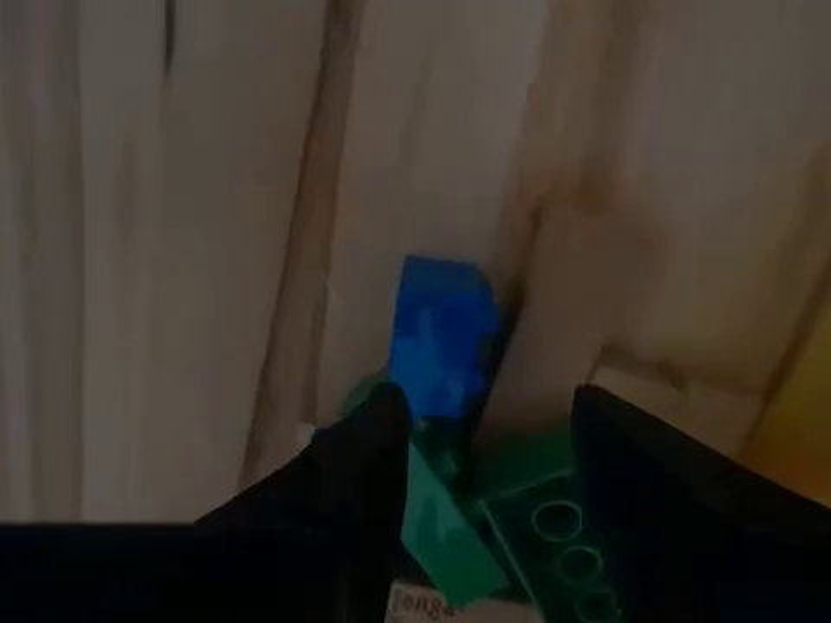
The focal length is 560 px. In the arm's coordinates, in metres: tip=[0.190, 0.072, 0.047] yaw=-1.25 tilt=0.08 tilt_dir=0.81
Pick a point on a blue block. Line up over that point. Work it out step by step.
Blue block: at (444, 338)
Where the gripper would land: (492, 352)
Error right in the image ~ -0.013 m
Error up in the image ~ 0.005 m
Image right, in the arm's axes = (cos(yaw), sin(yaw)) = (cos(-1.25), sin(-1.25)) = (0.315, -0.949)
Image up, in the arm's axes = (-sin(yaw), cos(yaw)) = (0.949, 0.315)
Move = error right * image right + error up * image up = -0.013 * (0.315, -0.949) + 0.005 * (0.949, 0.315) = (0.001, 0.014) m
Goal = tip + move = (0.190, 0.072) + (0.001, 0.014) = (0.191, 0.086) m
Distance to move = sqrt(0.001**2 + 0.014**2) = 0.014 m
Lined up before moving (within 0.02 m)? 0.014 < 0.02, so yes
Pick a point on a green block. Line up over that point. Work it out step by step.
Green block: at (497, 518)
Where the gripper would land: (492, 352)
Error right in the image ~ 0.002 m
Error up in the image ~ -0.042 m
Image right, in the arm's axes = (cos(yaw), sin(yaw)) = (cos(-1.25), sin(-1.25)) = (0.315, -0.949)
Image up, in the arm's axes = (-sin(yaw), cos(yaw)) = (0.949, 0.315)
Move = error right * image right + error up * image up = 0.002 * (0.315, -0.949) + (-0.042) * (0.949, 0.315) = (-0.039, -0.015) m
Goal = tip + move = (0.190, 0.072) + (-0.039, -0.015) = (0.151, 0.057) m
Distance to move = sqrt((-0.039)**2 + (-0.015)**2) = 0.042 m
Lined up before moving (within 0.02 m)? 0.042 >= 0.02, so no
